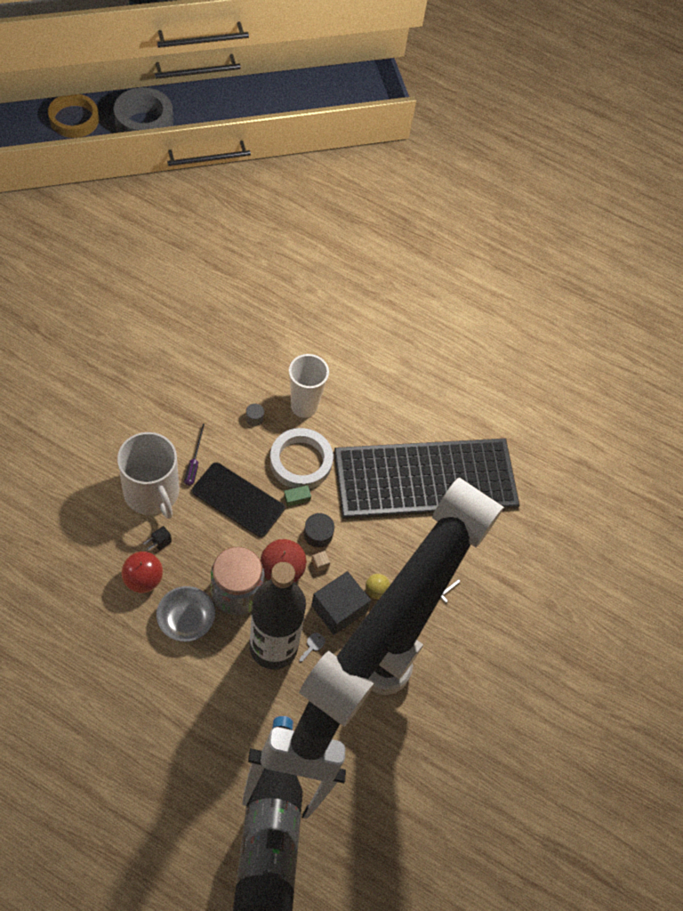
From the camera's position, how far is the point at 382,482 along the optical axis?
1884 millimetres

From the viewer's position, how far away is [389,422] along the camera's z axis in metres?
1.96

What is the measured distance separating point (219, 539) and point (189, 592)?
4.25 inches

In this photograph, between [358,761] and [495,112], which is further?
[495,112]

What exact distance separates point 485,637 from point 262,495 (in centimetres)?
42.9

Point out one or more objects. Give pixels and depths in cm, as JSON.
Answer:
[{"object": "screwdriver", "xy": [193, 465], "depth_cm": 186.5}, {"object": "plug", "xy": [159, 539], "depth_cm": 177.8}]

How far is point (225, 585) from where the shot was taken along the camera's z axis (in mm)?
1686

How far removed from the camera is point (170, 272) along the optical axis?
2066mm

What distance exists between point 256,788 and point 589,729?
0.54 m

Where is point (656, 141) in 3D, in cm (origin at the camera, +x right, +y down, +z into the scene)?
(65.6, -65.4, 234.1)

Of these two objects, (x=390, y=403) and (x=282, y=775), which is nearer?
(x=282, y=775)

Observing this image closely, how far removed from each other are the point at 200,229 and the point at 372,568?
744 millimetres

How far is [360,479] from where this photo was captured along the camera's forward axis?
1.89 metres

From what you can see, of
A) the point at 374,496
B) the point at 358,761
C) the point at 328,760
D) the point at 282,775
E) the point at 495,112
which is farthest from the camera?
the point at 495,112

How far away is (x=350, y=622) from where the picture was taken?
5.809 feet

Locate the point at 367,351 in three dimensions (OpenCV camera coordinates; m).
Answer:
(0.047, -0.186, 2.025)

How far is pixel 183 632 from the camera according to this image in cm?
174.3

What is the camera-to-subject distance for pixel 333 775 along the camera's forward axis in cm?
144.2
